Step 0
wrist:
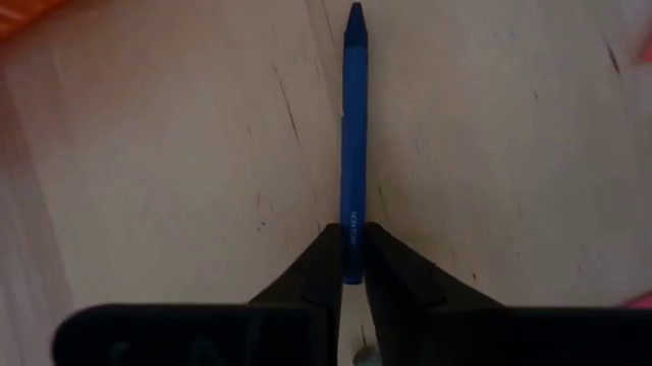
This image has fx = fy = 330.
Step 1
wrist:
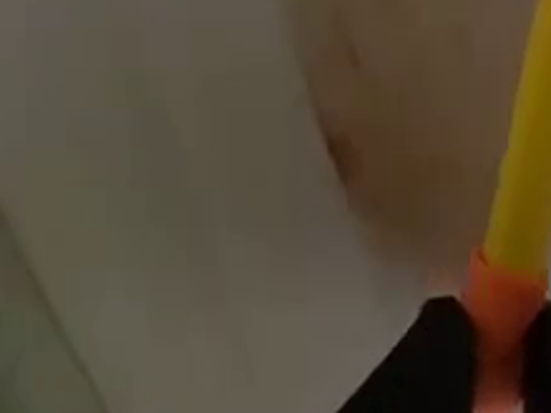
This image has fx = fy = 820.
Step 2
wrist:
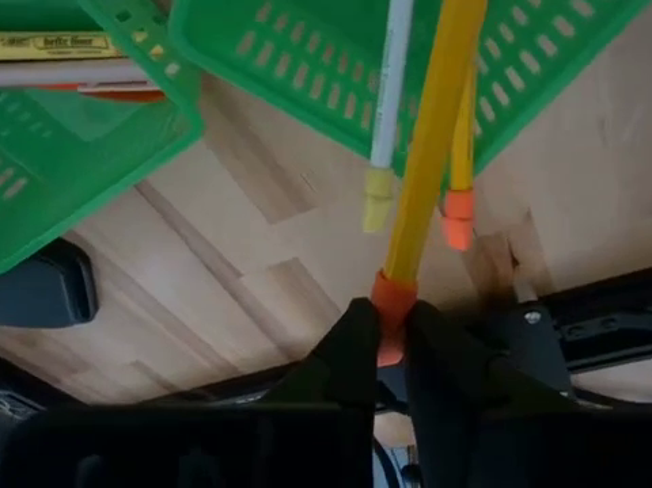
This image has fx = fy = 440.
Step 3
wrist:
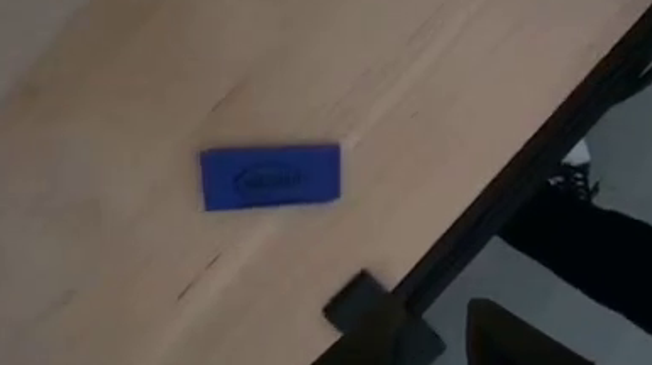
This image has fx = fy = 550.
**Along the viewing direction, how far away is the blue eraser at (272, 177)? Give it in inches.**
7.8in

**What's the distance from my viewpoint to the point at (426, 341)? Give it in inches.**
9.4in

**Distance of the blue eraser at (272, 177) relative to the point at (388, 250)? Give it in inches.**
2.4in

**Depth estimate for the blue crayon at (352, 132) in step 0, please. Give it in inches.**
3.1in

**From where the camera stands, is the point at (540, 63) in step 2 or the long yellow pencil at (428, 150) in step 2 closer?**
the long yellow pencil at (428, 150) in step 2

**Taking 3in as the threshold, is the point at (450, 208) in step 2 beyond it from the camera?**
yes

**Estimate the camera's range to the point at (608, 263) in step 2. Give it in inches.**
10.3in

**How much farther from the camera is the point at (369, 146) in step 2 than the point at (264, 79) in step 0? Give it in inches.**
3.2in

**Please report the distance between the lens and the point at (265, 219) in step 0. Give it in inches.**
3.3in

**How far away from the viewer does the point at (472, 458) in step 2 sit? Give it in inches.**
2.4in

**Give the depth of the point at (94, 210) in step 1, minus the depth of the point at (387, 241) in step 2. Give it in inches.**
-5.7in

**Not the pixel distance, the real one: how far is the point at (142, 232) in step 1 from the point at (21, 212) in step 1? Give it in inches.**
0.6in

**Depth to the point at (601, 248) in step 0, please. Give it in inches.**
3.2in

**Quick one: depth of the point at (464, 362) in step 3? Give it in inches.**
52.7in

